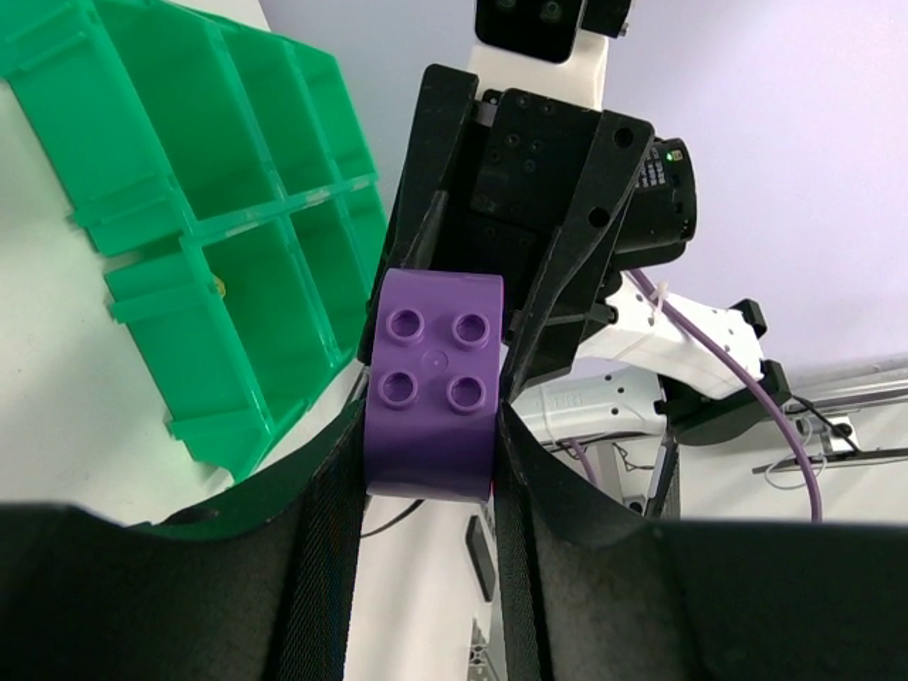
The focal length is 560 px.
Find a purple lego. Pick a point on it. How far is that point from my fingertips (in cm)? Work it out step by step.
Where the fingertips would meet: pixel (429, 410), depth ~ 14.9 cm
Purple lego: pixel (434, 380), depth ~ 12.9 cm
Ahead = object depth - fingertip depth = 12.9 - 14.9 = -2.0 cm
Right of the fingertips ~ 0.2 cm
Down from the fingertips ~ -0.9 cm
Straight-line distance = sqrt(ahead**2 + right**2 + down**2) = sqrt((-2.0)**2 + 0.2**2 + (-0.9)**2) = 2.2 cm
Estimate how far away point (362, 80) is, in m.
0.687
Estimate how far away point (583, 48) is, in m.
0.214
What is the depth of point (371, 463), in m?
0.129
